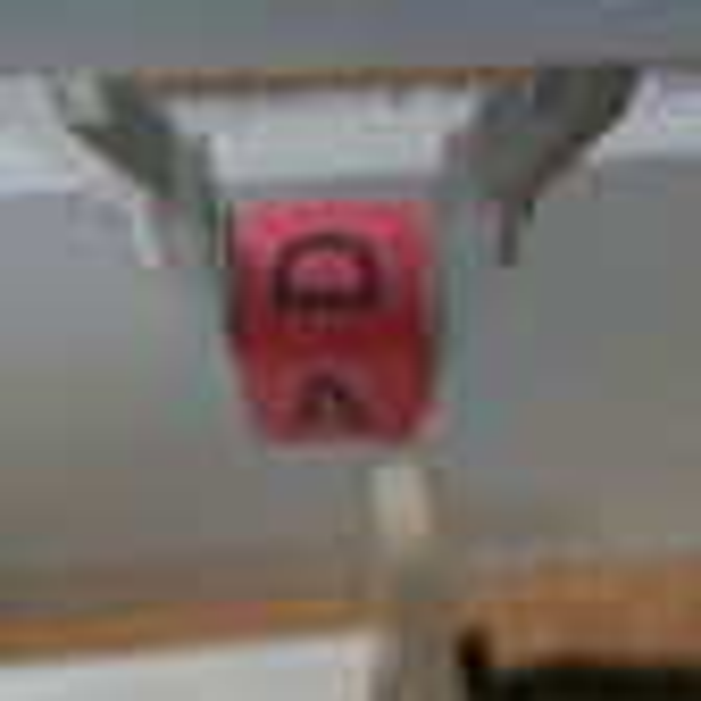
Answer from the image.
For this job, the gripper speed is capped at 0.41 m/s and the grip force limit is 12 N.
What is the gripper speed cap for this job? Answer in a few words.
0.41 m/s
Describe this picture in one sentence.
A blurry close-up shows two pale gripper fingers on either side of a lettered reddish block, above a grey surface with brown speckled areas beyond it.
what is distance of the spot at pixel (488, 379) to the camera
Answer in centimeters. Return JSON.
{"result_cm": 38.9}
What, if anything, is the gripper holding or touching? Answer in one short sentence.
The gripper is holding a red-pink block with dark letters on it.
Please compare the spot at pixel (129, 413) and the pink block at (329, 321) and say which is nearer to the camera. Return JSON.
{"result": "pink block at (329, 321)"}
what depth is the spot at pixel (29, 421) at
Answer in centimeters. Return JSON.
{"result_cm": 37.8}
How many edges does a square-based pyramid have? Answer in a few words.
Eight edges
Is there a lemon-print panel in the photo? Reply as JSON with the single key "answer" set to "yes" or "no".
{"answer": "no"}
